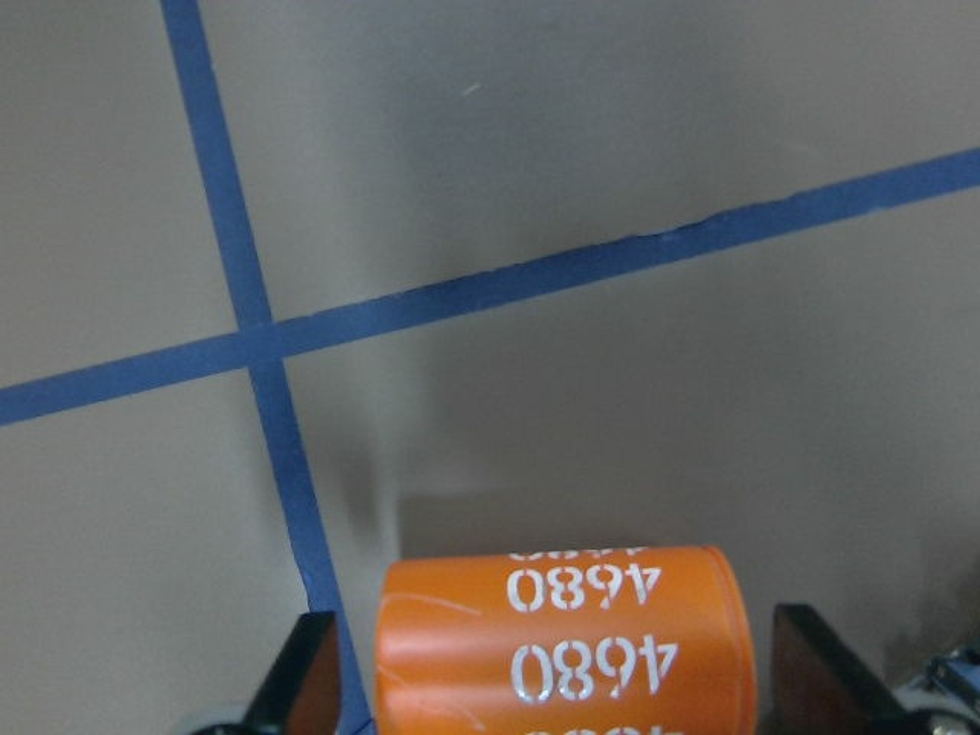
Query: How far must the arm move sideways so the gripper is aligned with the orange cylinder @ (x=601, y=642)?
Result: Right: 10 mm
